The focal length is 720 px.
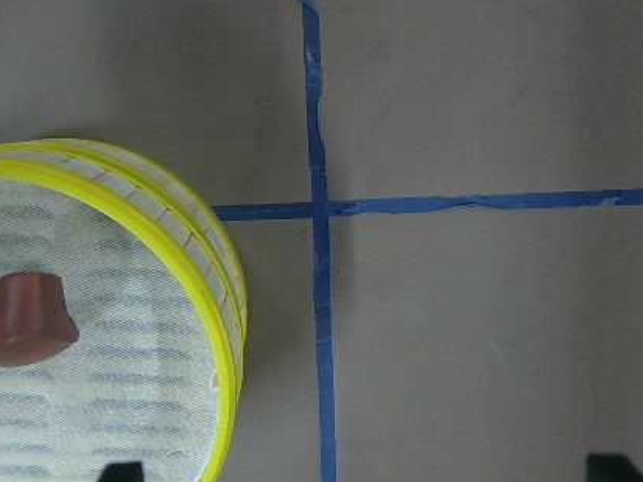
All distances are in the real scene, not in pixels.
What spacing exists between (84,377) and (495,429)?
0.26 metres

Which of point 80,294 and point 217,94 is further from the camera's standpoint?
point 217,94

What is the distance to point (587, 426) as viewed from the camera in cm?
47.2

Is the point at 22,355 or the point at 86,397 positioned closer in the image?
the point at 22,355

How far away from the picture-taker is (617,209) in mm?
446

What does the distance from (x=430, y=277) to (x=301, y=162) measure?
4.25 inches

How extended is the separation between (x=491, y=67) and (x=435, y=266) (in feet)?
0.41

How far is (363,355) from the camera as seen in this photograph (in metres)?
0.47

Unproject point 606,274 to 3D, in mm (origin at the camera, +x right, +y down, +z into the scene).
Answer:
(176, 21, 454)

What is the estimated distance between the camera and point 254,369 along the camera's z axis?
46.7cm

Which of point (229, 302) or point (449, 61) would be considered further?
point (449, 61)

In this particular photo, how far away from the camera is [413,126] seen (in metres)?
0.44

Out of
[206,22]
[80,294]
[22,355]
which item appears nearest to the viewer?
[22,355]

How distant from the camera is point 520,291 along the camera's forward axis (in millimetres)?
456

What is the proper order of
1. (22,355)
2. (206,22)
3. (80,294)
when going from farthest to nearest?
1. (206,22)
2. (80,294)
3. (22,355)

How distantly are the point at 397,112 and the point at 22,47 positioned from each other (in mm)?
231

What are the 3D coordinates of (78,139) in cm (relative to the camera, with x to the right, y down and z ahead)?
(-15.0, -6.3, 44.3)

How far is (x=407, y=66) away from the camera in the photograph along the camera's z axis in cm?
43.2

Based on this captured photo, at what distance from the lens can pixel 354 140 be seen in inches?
17.33

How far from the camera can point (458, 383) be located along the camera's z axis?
0.47 metres

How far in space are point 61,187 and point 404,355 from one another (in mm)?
241

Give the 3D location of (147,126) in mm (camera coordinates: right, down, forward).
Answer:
(-107, -70, 440)

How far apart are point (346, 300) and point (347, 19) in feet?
0.57
